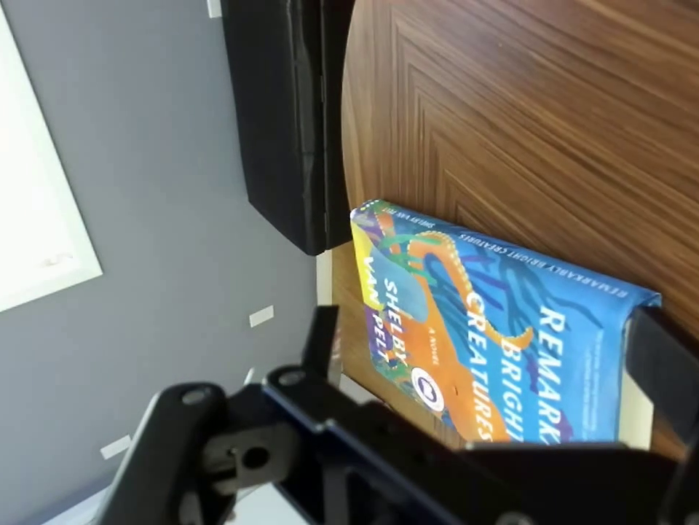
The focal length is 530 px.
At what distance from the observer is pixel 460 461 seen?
8.2cm

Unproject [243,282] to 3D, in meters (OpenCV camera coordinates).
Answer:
(-0.505, 0.097, 2.605)

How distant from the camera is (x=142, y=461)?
0.093 m

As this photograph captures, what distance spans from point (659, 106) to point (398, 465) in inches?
8.05

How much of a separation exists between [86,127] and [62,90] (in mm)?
132

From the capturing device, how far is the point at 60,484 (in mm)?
2577

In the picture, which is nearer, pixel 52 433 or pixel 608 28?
pixel 608 28

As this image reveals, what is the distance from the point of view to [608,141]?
0.790 feet

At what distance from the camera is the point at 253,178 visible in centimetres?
218.7

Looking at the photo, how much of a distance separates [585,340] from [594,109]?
0.111 meters

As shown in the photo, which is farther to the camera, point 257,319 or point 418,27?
point 257,319

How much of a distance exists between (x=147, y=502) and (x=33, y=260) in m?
2.104

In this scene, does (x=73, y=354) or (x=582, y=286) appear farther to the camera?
(x=73, y=354)

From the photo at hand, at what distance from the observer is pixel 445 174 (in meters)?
0.353

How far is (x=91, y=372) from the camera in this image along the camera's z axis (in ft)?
7.664

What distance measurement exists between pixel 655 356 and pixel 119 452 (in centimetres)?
299.3

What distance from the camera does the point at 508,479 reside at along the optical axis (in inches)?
3.44

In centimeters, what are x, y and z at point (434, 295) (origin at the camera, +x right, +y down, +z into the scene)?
(5.7, 2.2, 35.4)

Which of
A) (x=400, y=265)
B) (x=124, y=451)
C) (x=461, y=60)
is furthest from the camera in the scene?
(x=124, y=451)

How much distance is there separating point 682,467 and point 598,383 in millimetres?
200

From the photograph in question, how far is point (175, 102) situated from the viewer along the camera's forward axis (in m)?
1.895

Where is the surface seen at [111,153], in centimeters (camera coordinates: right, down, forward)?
(-79.6, -36.5, 185.5)

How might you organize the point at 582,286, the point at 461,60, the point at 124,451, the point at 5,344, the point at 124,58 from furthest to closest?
the point at 124,451, the point at 5,344, the point at 124,58, the point at 461,60, the point at 582,286
